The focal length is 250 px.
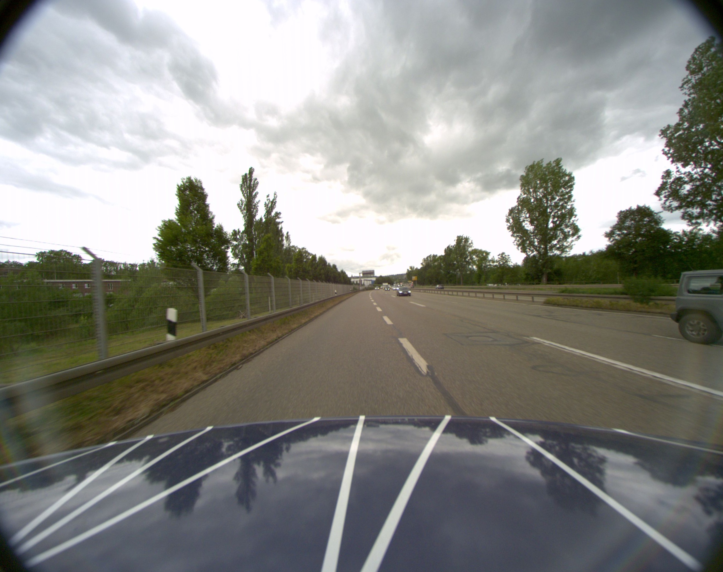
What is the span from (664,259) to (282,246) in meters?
60.2

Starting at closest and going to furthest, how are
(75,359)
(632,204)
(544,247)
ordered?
1. (75,359)
2. (632,204)
3. (544,247)

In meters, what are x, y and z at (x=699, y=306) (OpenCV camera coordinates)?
(7.69, 0.40, 5.79)

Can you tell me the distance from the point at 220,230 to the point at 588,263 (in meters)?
60.0

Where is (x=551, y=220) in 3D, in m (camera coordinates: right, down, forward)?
(34.00, -12.37, 45.85)

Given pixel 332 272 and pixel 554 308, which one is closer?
pixel 554 308

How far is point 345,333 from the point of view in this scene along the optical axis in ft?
31.0

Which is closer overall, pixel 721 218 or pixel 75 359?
pixel 75 359

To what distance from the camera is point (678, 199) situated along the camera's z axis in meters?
26.3

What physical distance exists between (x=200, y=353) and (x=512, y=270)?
75.4 metres

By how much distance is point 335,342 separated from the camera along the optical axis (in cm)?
788

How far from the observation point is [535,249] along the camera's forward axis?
4908 cm

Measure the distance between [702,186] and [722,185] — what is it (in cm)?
663

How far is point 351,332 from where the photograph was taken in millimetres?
9597

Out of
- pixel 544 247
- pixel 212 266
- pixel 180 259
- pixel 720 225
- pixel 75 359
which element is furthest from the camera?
pixel 544 247

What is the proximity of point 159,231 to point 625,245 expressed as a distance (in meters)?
47.4

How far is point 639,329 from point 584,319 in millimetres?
2309

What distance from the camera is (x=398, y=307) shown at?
1759cm

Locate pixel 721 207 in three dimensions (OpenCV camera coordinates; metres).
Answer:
(34.07, -7.75, 24.14)

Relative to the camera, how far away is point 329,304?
73.2ft

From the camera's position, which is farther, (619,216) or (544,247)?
(544,247)

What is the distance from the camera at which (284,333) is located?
9.13 metres

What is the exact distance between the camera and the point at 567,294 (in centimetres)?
1513
